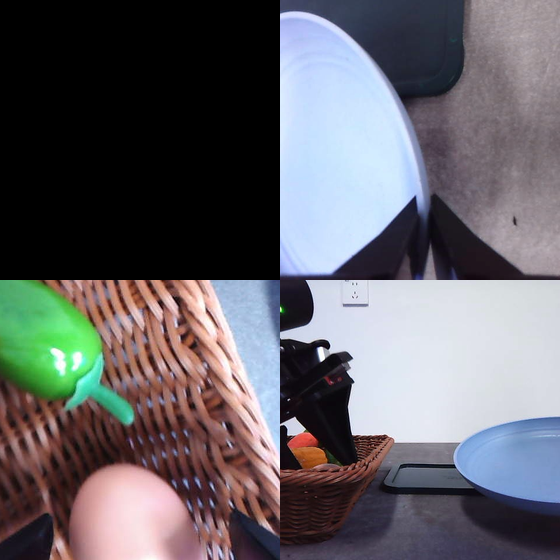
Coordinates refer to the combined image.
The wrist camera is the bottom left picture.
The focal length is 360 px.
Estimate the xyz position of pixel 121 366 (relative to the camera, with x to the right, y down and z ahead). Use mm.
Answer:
(-7, -19, 131)

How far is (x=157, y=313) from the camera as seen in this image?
118 millimetres

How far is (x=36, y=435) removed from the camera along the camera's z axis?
139 mm

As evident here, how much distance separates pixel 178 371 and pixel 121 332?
2.5cm

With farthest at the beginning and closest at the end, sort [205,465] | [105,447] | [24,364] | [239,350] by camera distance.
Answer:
[239,350] > [105,447] > [205,465] > [24,364]

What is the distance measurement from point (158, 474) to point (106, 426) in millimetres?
29

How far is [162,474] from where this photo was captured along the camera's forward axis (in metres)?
0.140

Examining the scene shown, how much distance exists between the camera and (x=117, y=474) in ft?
0.407

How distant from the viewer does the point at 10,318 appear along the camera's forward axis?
4.09 inches

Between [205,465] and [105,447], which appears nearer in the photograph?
[205,465]

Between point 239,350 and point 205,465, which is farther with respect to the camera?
point 239,350

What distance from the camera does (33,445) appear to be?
0.453ft

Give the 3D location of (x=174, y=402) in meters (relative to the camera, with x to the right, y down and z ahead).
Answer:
(0.012, -0.006, 0.127)

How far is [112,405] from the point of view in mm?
119

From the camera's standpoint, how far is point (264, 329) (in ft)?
0.675

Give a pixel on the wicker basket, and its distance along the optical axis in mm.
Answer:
(215, 403), 118 mm

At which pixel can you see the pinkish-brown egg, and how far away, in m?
[136,546], 0.114 m
